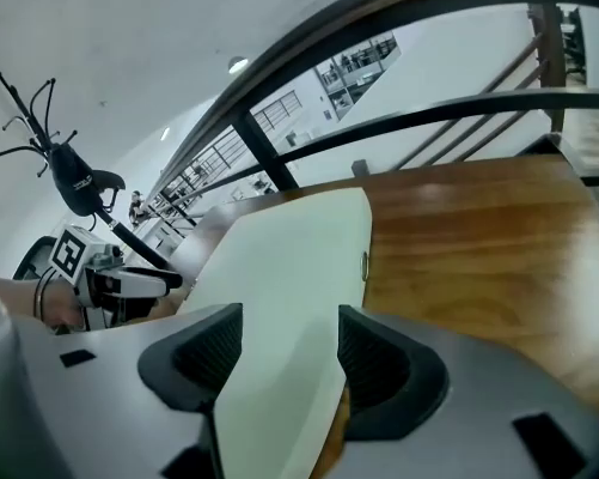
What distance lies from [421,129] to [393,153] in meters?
0.36

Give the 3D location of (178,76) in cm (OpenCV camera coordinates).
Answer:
(-270.2, -365.0, 260.3)

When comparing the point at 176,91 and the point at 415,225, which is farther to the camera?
the point at 176,91

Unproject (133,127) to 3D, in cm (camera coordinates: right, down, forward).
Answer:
(-344.0, -225.2, 243.9)

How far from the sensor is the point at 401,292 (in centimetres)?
16.3

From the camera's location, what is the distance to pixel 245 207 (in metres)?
0.53

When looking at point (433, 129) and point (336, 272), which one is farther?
point (433, 129)

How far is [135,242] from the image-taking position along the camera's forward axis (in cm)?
52.1

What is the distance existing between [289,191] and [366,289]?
1.049 ft

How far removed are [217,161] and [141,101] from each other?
249.6 cm

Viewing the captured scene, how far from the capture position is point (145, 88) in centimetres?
222.5

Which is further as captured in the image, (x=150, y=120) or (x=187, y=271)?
(x=150, y=120)

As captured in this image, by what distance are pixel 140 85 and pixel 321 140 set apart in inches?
186.21

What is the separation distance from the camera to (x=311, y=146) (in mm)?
409

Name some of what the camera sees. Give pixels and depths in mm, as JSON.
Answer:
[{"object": "board", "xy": [285, 273], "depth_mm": 191}]

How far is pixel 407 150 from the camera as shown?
149.8 centimetres

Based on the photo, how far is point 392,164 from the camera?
66.40 inches

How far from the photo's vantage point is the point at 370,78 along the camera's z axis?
15.018ft
